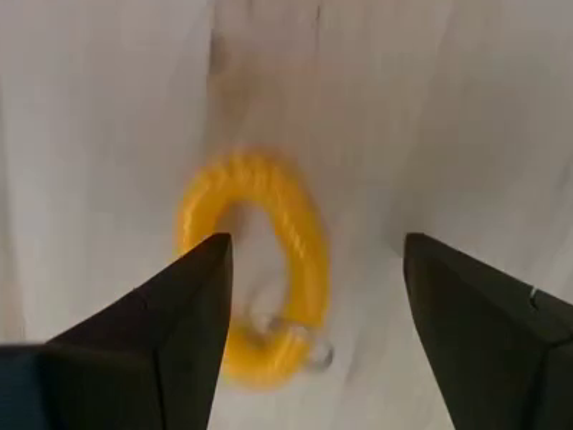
What distance separates the orange spring keychain at <248, 178> from the camera?
Answer: 105 mm.
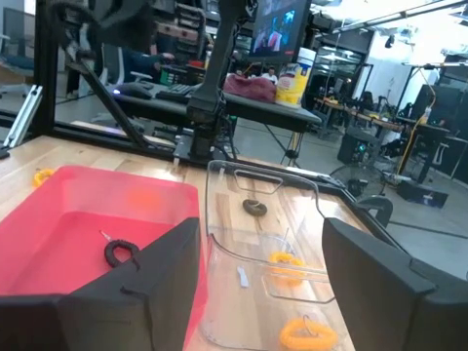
What distance separates the red tray at <38, 256> from the camera?
Answer: 347 mm.
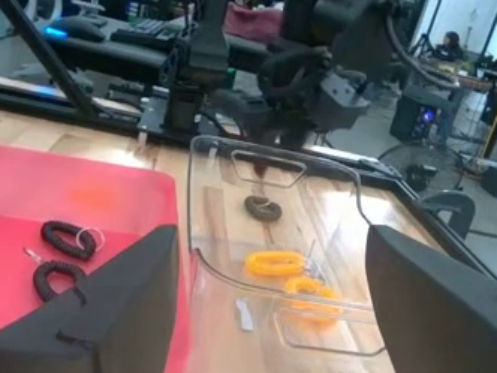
What distance separates the orange spring keychain at <273, 262> from the camera?
Answer: 478 mm.
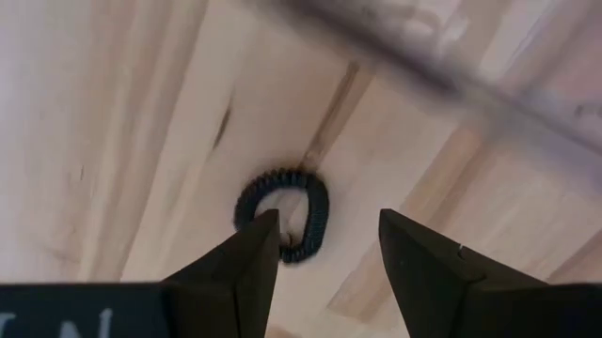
What distance separates the black coiled keychain at <283, 178> from the camera?
Answer: 138 mm.
